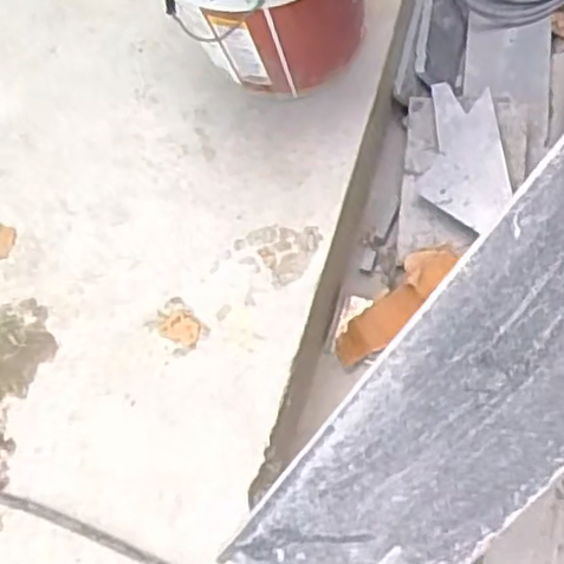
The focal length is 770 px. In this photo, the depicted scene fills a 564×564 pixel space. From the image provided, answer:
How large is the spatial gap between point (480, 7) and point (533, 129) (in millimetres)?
272

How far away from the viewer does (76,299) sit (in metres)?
1.197

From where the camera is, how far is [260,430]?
3.539 feet

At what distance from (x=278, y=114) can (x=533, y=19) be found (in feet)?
1.778

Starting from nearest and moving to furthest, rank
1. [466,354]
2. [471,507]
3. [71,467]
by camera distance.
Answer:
[466,354]
[471,507]
[71,467]

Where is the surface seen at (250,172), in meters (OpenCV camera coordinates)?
(-0.047, -0.172, 1.206)

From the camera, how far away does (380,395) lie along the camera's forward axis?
0.665 meters

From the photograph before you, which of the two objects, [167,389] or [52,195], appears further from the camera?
[52,195]

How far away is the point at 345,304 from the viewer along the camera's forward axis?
1283 millimetres

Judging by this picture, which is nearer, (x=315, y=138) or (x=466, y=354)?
(x=466, y=354)

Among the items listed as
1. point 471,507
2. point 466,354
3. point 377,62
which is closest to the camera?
point 466,354

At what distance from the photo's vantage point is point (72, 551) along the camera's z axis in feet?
3.562

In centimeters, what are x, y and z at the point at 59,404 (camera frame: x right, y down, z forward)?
(-30.7, 17.1, 115.0)

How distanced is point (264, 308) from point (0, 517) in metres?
0.449

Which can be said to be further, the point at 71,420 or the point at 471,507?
the point at 71,420

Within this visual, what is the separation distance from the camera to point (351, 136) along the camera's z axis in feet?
3.864

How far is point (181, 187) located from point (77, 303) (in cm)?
23.1

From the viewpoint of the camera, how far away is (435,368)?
2.087ft

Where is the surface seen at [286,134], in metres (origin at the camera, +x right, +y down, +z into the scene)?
(0.010, -0.234, 1.213)

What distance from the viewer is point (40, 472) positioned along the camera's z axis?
3.703ft

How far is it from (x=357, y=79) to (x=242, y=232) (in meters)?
0.309

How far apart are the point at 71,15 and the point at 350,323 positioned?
27.52 inches

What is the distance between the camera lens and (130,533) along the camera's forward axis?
3.541 feet
